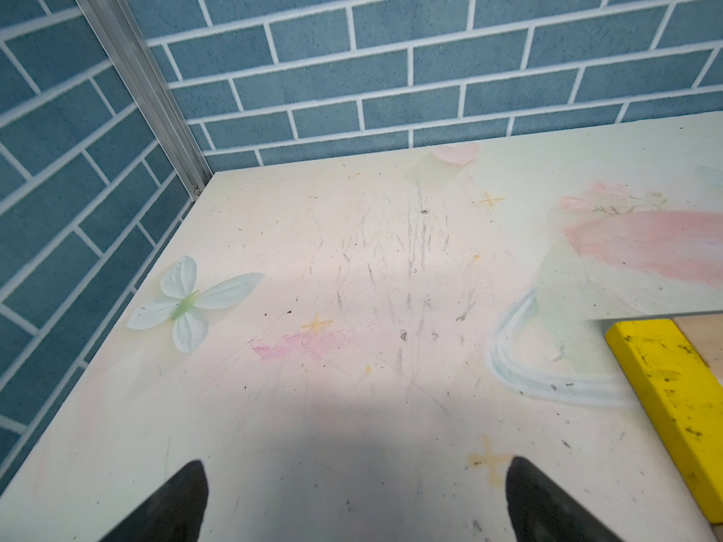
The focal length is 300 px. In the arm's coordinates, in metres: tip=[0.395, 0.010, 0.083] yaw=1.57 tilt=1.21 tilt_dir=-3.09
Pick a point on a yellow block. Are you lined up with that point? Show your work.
Yellow block: at (698, 448)
Going straight down, the gripper lands at: (375, 509)
Offset right in the picture ≈ 0.148 m
Offset up in the picture ≈ 0.016 m
Picture right, in the arm's axes = (cos(yaw), sin(yaw)) = (cos(1.57), sin(1.57)) = (0.001, 1.000)
Picture up, in the arm's axes = (-sin(yaw), cos(yaw)) = (-1.000, 0.001)
Move = offset right * picture right + offset up * picture up = 0.148 * (0.001, 1.000) + 0.016 * (-1.000, 0.001) = (-0.016, 0.148) m
Target = tip + move = (0.395, 0.010) + (-0.016, 0.148) = (0.379, 0.158) m
Length of the move = sqrt((-0.016)^2 + 0.148^2) = 0.149 m
Lined up (within 0.02 m)? 0.149 >= 0.02, so no
